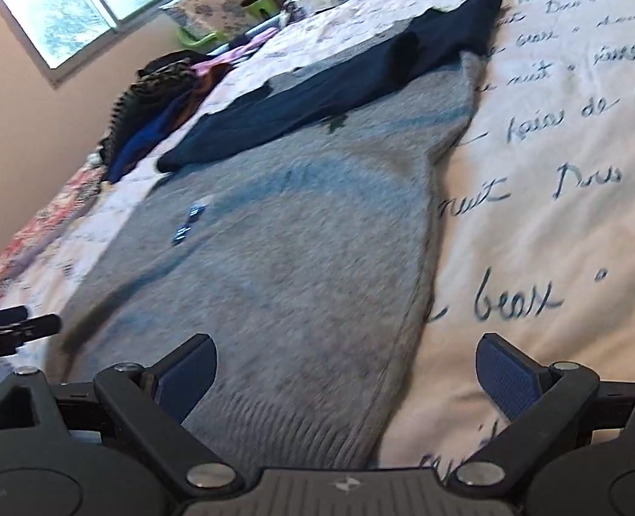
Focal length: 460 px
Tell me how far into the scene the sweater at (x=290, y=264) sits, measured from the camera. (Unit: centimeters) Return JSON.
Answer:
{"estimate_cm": 26.3}
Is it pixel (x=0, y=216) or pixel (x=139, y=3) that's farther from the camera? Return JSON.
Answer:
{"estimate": "pixel (x=139, y=3)"}
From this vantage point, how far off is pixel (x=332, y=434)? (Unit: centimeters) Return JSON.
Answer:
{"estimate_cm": 16.7}
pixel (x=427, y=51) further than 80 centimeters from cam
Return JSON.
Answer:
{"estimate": false}
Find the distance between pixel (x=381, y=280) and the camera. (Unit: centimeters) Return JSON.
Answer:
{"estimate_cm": 20.7}
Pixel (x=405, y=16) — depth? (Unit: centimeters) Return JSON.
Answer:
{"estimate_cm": 55.8}
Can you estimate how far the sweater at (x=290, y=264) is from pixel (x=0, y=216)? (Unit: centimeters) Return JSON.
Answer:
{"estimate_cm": 217.4}
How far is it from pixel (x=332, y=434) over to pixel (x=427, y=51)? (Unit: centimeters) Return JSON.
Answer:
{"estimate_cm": 35.0}
